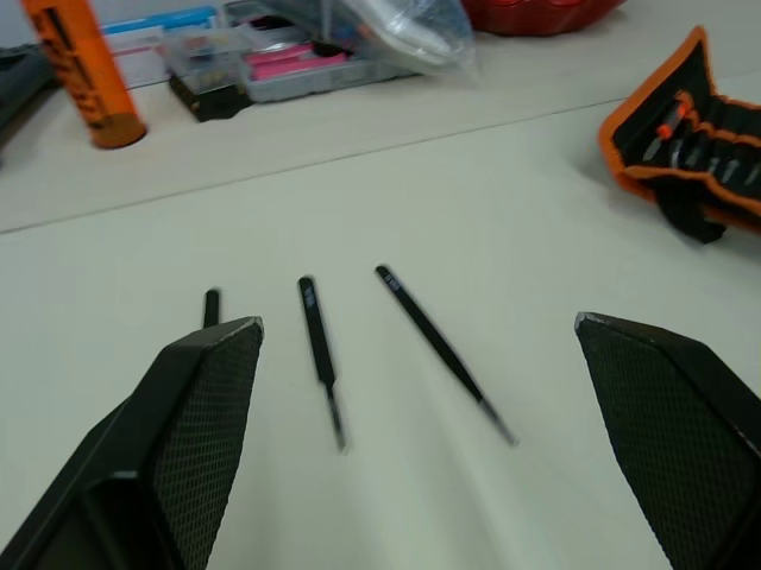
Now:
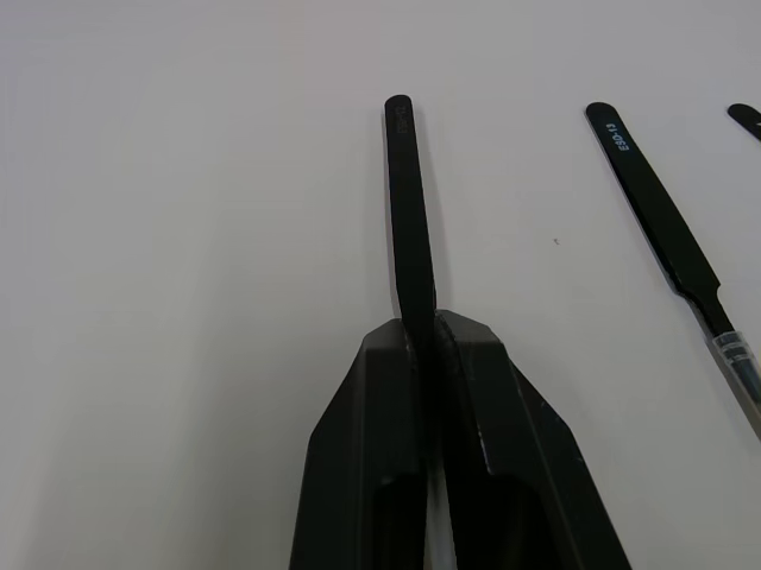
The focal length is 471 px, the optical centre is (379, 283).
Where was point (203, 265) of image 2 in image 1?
[67, 435]
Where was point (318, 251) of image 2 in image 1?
hidden
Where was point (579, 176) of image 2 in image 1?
[271, 348]
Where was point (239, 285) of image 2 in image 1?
hidden
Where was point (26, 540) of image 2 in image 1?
out of view
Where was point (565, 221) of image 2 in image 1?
[257, 377]
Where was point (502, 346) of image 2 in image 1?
on the gripper
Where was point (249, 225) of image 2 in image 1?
[93, 407]
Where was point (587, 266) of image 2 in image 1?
[262, 401]
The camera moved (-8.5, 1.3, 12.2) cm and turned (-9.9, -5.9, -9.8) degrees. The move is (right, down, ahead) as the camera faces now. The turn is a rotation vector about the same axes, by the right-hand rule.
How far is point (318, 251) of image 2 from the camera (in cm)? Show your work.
Same point in image 1: hidden, so can't triangulate
Depth ≈ 11.2 cm
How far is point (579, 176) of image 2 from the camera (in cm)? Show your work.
Same point in image 1: (271, 348)
Lens distortion: small
Corrected for the turn = (271, 348) rotated by (9.9, 5.9, 9.8) degrees = (319, 251)
Parallax in x = 319 - 579 = -260 px
Pixels from centre = 319 - 379 = -60 px
Depth = (focal length × move right - pixels from centre × move ahead) / parallax = (471 × (-8.5) - (-60) × 12.2) / (-260) = (-4003.5 - (-732)) / (-260) = -3271.5 / (-260) = 12.6 cm
